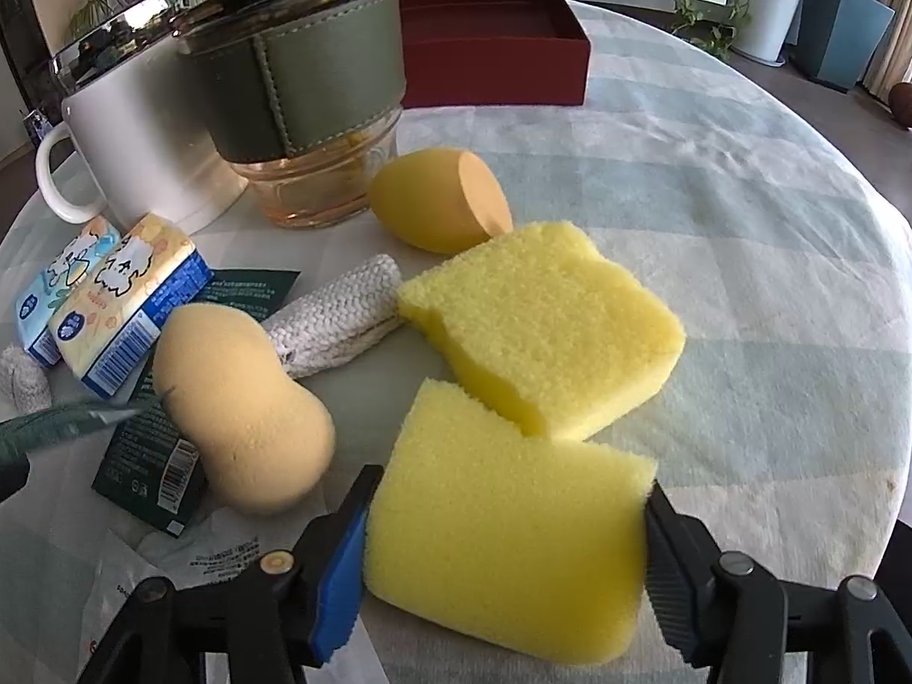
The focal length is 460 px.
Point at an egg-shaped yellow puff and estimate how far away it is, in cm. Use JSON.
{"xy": [440, 197], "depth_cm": 14.2}
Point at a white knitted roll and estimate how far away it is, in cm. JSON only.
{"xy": [346, 313], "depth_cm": 13.3}
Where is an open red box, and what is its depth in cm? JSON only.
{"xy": [494, 40], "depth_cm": 19.8}
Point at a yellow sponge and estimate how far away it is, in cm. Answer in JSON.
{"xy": [503, 534], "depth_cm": 9.3}
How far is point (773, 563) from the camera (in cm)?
10.7
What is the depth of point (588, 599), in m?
0.09
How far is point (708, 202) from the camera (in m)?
0.19
